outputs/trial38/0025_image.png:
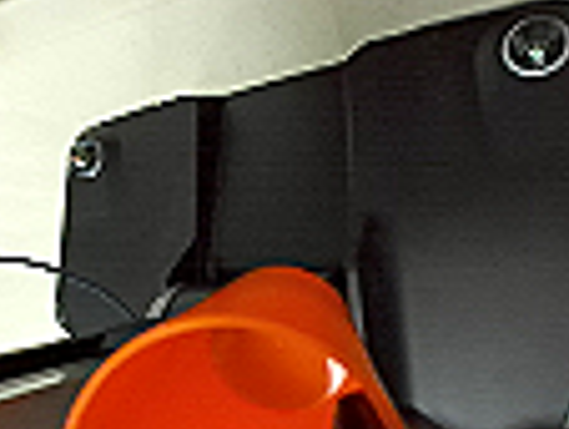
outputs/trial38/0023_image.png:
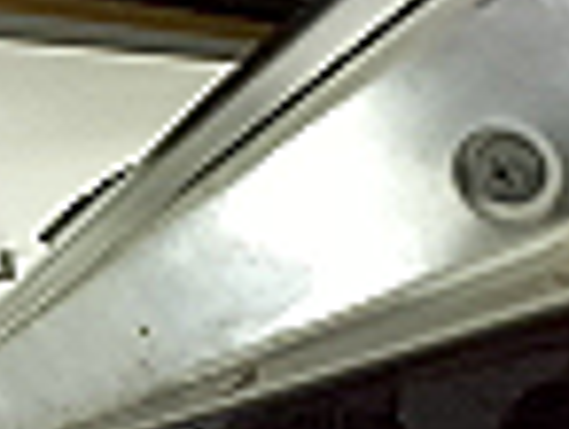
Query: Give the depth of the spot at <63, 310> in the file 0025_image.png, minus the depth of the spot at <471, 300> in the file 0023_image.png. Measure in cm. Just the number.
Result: 46.5
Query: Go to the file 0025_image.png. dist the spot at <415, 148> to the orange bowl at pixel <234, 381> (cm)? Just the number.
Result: 31.8
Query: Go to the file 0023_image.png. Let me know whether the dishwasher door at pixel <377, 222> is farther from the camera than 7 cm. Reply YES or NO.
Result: YES.
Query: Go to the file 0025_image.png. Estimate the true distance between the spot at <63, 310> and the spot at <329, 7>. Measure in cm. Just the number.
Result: 63.9
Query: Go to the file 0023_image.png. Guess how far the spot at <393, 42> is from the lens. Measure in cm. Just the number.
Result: 14.7
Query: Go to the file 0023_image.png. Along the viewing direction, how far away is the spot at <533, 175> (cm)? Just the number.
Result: 13.3
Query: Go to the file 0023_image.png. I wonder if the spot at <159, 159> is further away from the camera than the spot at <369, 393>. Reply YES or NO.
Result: YES.
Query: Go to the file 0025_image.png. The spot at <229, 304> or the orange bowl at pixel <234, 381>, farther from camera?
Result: orange bowl at pixel <234, 381>
